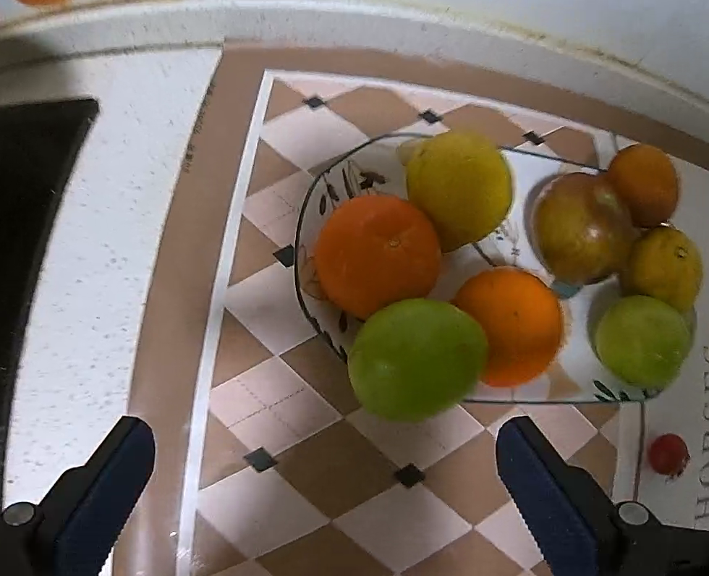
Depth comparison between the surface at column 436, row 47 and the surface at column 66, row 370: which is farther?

the surface at column 436, row 47

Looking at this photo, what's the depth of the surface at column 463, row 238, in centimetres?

23.0 cm

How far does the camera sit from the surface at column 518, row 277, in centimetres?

21.1 cm

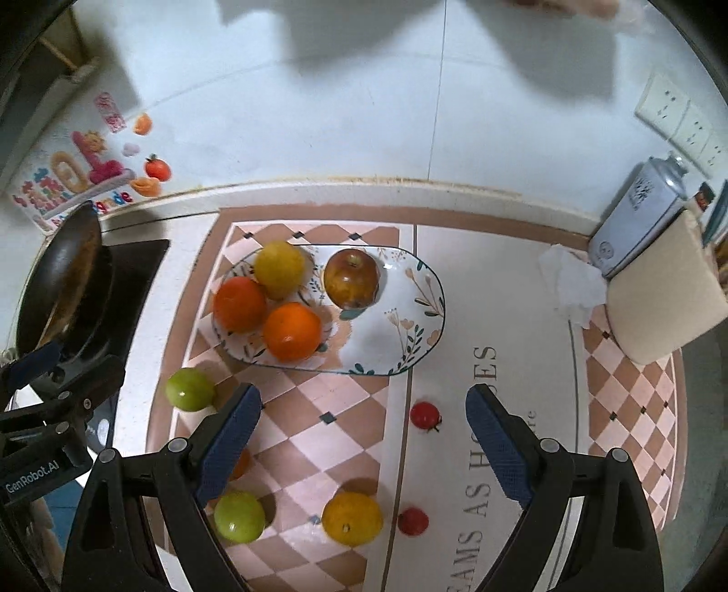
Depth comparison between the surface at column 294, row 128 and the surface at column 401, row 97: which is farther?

the surface at column 294, row 128

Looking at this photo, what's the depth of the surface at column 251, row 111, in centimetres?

26.5 cm

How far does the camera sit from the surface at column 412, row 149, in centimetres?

31.4 cm

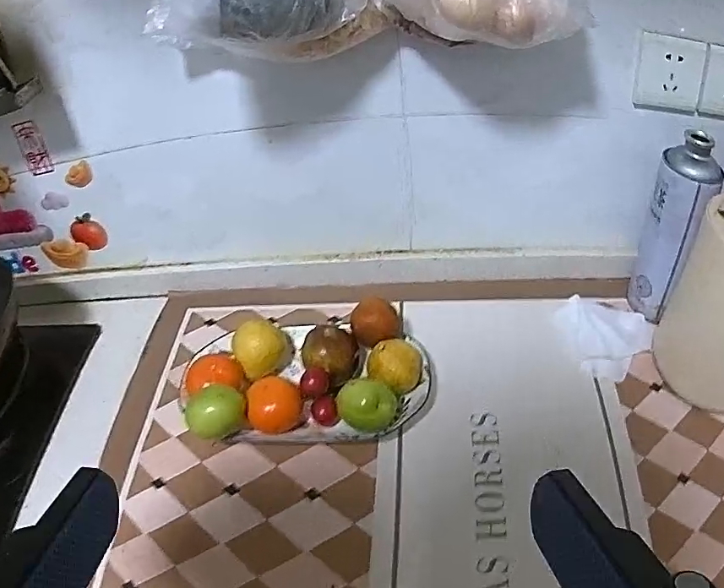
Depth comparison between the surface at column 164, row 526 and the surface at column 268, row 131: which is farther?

the surface at column 268, row 131

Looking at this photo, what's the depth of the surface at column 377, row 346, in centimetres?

52.5 cm

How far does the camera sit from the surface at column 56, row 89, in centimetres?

50.5 cm

